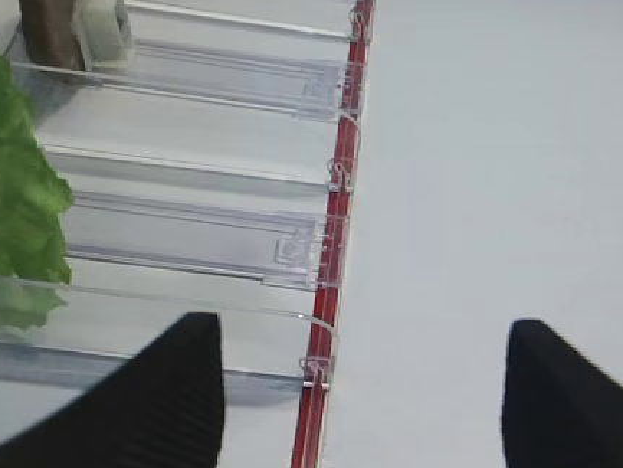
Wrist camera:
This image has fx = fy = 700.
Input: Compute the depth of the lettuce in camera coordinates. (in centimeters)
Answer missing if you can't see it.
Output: Looks like 31.7 cm.
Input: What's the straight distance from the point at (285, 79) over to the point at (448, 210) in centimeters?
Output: It comes to 13.8 cm.
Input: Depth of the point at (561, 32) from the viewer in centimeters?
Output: 49.7 cm or so.
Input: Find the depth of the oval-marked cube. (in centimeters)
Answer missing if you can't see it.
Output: missing
